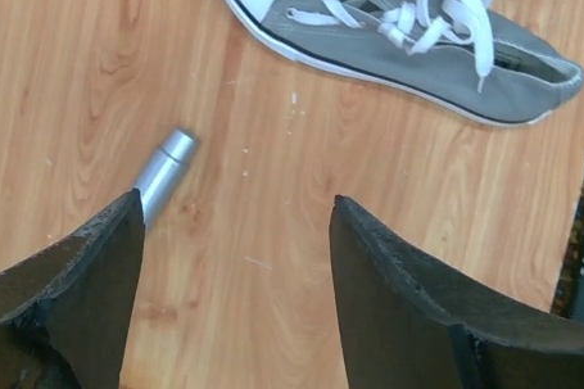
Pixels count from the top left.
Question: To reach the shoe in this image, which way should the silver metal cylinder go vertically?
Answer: Up.

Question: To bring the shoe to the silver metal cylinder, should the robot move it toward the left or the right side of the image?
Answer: Left.

